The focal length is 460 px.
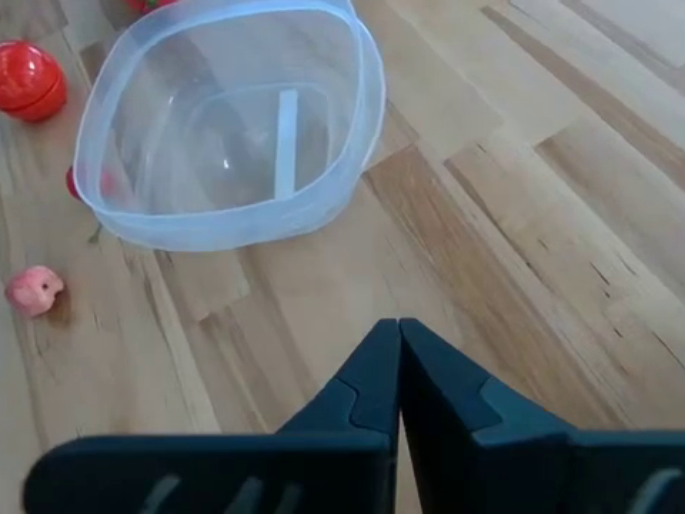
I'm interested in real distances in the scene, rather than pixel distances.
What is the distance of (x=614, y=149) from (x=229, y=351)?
0.241 meters

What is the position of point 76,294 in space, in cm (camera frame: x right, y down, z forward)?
(-16.4, 2.3, 28.8)

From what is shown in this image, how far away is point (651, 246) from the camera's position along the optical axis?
0.741ft

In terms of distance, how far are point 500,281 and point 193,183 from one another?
0.202 meters

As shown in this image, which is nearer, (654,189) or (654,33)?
(654,189)

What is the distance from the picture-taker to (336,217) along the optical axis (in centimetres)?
27.3

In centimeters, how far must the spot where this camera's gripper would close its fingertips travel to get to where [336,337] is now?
13.6

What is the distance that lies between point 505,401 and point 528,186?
0.704ft

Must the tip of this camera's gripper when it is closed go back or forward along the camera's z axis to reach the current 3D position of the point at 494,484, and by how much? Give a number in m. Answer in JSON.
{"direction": "back", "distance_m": 0.060}

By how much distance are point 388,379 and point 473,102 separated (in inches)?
10.01

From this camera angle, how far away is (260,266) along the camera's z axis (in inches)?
10.59

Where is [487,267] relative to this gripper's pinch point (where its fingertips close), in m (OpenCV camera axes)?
(0.062, -0.014, 0.131)

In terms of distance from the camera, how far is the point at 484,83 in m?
0.291

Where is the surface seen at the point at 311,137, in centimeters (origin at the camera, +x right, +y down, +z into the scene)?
(-2.0, -7.7, 30.2)

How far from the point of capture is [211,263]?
0.277 m

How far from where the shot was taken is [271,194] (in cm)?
28.9

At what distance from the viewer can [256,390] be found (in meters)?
0.238

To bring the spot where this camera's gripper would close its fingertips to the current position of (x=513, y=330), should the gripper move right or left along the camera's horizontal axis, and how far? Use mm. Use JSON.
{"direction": "right", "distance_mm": 69}

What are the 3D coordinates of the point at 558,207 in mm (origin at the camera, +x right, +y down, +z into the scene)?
(117, -27, 246)

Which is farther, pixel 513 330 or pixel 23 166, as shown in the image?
pixel 23 166

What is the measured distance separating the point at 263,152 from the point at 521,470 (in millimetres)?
286

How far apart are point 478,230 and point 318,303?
9.5cm

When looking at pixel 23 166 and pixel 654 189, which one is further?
pixel 23 166

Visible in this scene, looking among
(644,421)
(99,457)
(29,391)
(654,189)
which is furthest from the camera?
(29,391)

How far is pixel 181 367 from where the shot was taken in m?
0.252

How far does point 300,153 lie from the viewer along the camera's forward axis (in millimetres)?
299

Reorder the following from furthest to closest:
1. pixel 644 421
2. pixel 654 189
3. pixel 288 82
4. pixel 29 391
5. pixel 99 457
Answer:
pixel 288 82 > pixel 29 391 > pixel 654 189 > pixel 644 421 > pixel 99 457
